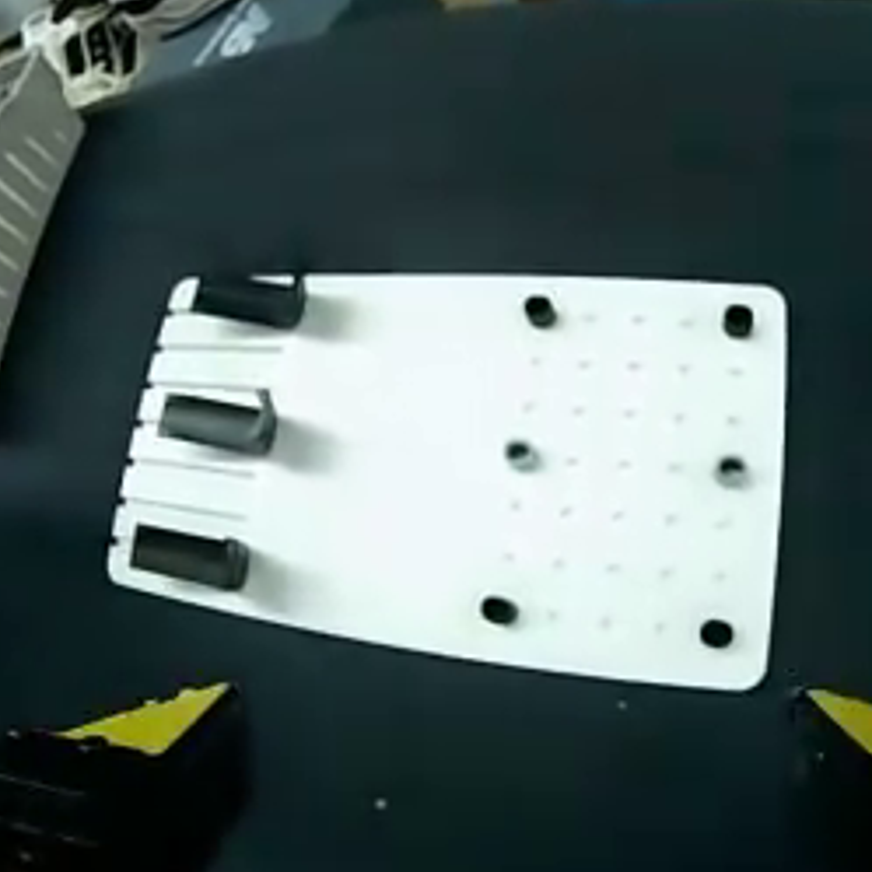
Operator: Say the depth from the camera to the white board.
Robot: ~29.5 cm.
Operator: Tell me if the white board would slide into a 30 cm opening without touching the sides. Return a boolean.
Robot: True
